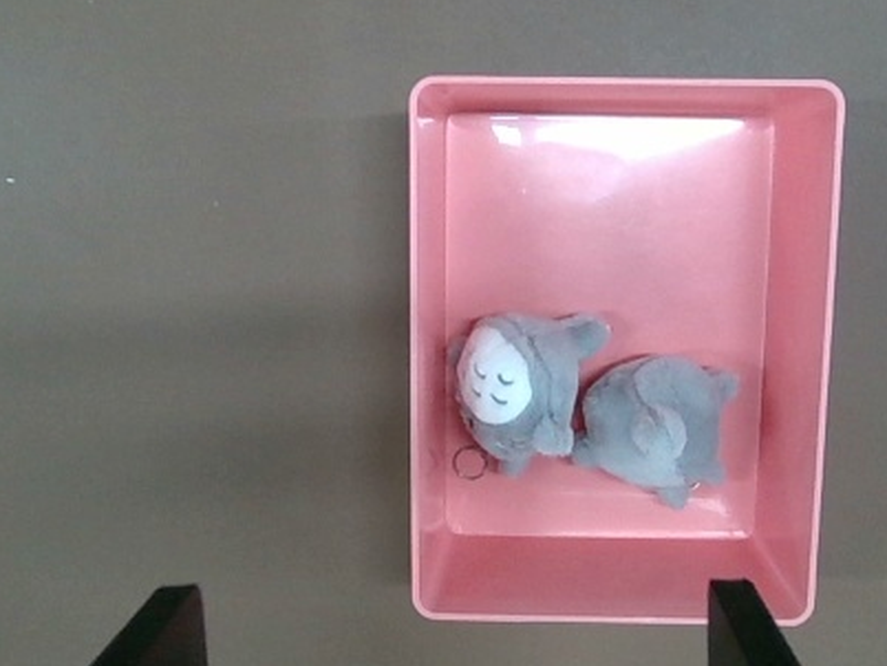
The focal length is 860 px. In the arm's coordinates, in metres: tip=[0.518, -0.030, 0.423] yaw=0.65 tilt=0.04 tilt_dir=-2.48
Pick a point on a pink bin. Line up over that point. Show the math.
Pink bin: at (806, 373)
Going straight down, the gripper lands at: (518, 300)
Error right in the image ~ 0.175 m
Error up in the image ~ -0.038 m
Image right, in the arm's axes = (cos(yaw), sin(yaw)) = (cos(0.65), sin(0.65)) = (0.796, 0.605)
Image up, in the arm's axes = (-sin(yaw), cos(yaw)) = (-0.605, 0.796)
Move = error right * image right + error up * image up = 0.175 * (0.796, 0.605) + (-0.038) * (-0.605, 0.796) = (0.162, 0.076) m
New position = tip + move = (0.518, -0.030) + (0.162, 0.076) = (0.680, 0.046) m
Distance to move = sqrt(0.162**2 + 0.076**2) = 0.179 m
Already lined up (within 0.02 m)? 0.179 >= 0.02, so no
